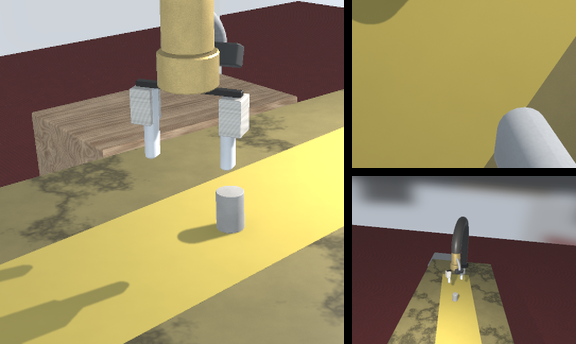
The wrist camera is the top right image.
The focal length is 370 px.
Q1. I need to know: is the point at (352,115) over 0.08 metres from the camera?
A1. Yes.

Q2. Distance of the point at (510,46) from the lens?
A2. 0.201 metres.

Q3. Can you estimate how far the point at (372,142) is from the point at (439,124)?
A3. 0.041 metres.

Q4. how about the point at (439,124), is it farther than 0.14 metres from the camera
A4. Yes.

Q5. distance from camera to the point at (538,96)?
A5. 0.215 metres.

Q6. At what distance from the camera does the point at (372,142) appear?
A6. 0.216 metres.

